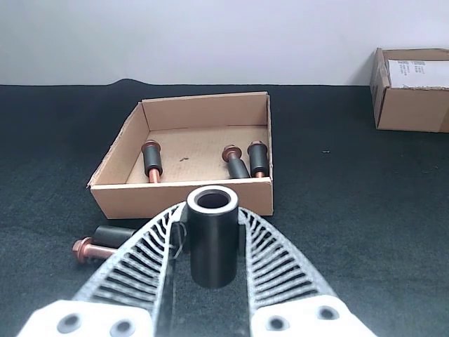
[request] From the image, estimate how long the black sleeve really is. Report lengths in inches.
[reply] about 1.6 in
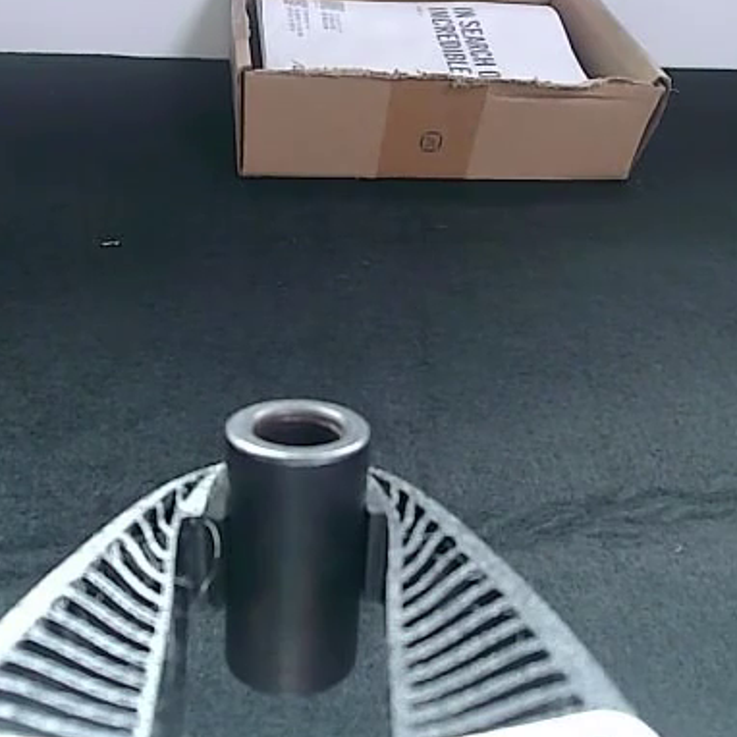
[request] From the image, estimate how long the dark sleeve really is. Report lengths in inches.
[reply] about 1.7 in
